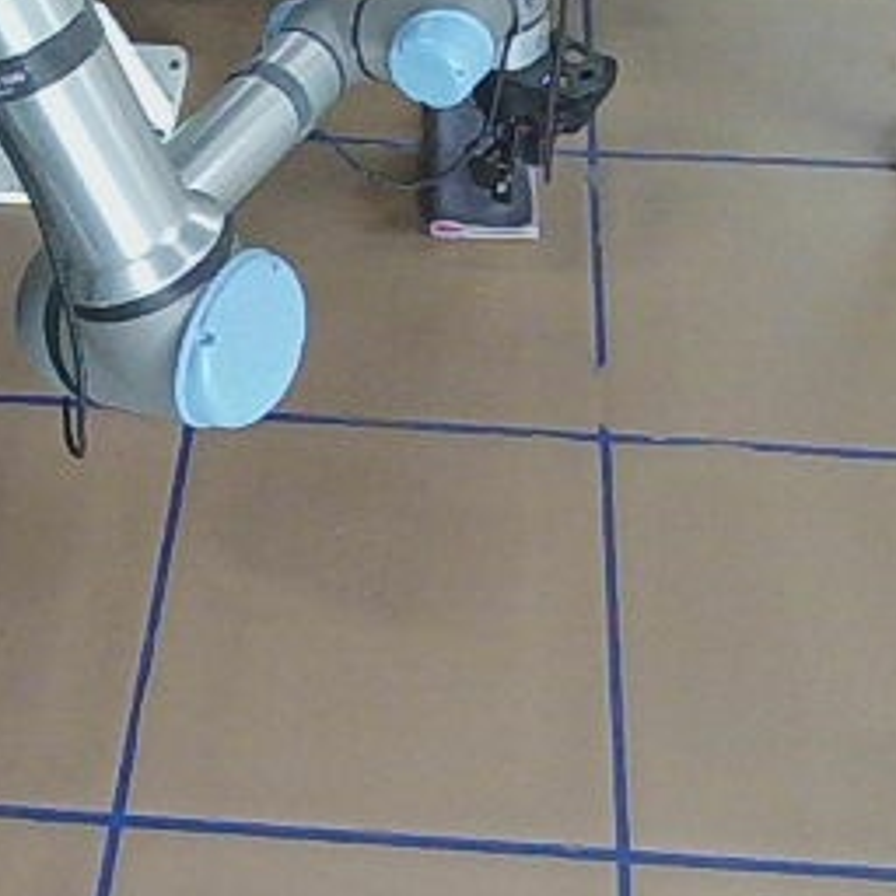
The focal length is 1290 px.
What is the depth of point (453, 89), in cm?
105.5
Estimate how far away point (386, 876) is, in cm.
99.5
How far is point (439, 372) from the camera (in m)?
1.278
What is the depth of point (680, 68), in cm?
155.5
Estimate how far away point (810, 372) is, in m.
1.284
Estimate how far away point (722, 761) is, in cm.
105.2
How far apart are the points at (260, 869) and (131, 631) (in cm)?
23.8
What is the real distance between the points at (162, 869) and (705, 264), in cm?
82.1
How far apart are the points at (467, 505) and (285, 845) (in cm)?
35.3
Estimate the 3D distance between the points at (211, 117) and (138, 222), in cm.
29.2
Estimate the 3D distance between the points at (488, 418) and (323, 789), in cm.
40.1
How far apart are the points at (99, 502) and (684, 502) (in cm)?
53.9
